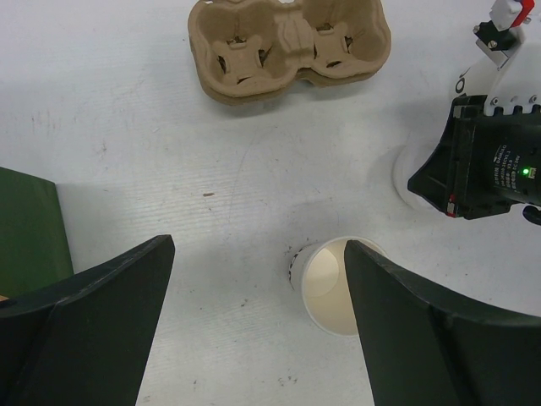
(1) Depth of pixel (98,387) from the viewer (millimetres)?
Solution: 87
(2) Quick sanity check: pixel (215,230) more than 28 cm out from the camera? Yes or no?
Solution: Yes
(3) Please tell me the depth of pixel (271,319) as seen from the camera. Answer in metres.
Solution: 0.38
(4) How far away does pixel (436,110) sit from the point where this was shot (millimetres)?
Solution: 439
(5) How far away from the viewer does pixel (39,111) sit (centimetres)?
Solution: 36
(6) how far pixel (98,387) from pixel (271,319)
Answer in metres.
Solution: 0.31
